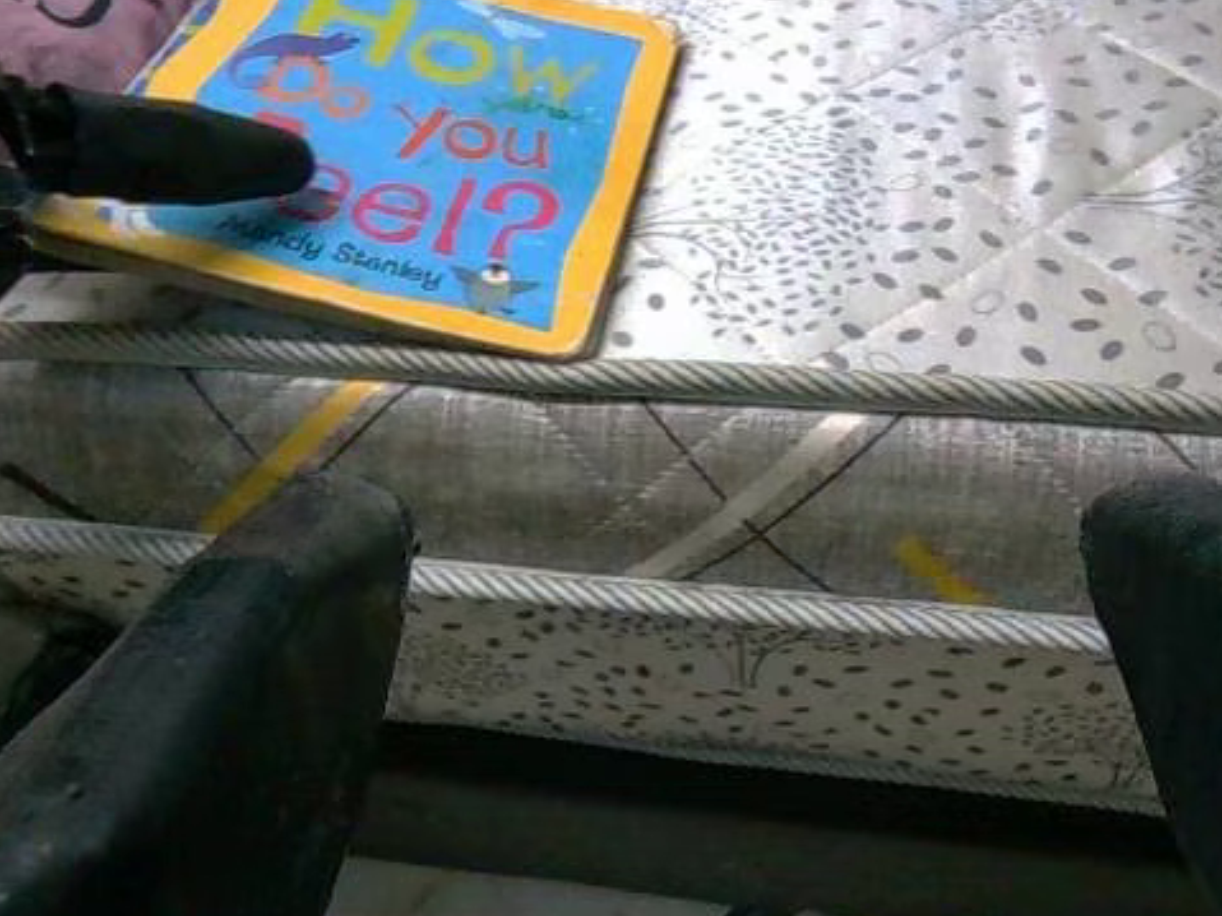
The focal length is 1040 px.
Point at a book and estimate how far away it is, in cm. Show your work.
Position in the image: (473, 110)
Opposite edges: (139, 77), (627, 209)
Size in the image = sqrt((627 - 139)^2 + (209 - 77)^2) = 506 px
Actual size: about 17.2 cm
Distance = focal length * actual size / size in the image = 1040 * 17.2 / 506 = 35.4 cm
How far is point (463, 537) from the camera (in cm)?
33.9
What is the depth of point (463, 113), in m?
0.375
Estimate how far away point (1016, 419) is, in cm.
29.4
